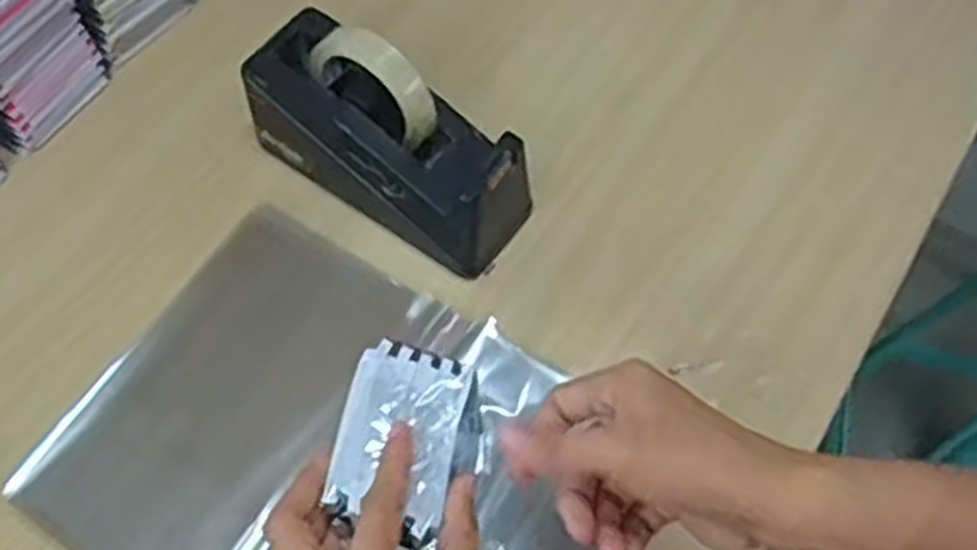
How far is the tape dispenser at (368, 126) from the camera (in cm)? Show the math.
Edge pixels: (257, 49), (523, 226)
Actual span: about 21.6 cm
Apparent span = sqrt((523 - 257)^2 + (226 - 49)^2) = 320 px
Focal length: about 960 px
Distance = focal length * actual span / apparent span = 960 * 21.6 / 320 = 64.8 cm
